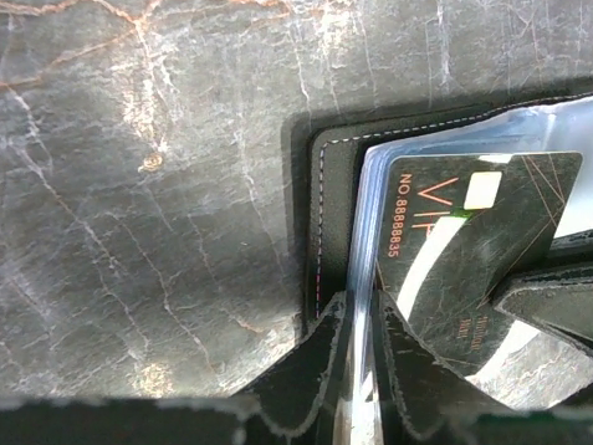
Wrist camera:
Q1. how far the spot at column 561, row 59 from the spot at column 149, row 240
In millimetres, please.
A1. 141

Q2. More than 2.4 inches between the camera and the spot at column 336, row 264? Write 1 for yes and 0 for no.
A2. 1

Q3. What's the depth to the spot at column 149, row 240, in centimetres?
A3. 11.6

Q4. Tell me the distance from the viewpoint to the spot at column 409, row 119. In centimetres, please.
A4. 13.7

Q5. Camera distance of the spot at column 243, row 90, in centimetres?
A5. 11.5

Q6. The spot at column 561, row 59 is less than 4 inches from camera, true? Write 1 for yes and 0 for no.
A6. 0

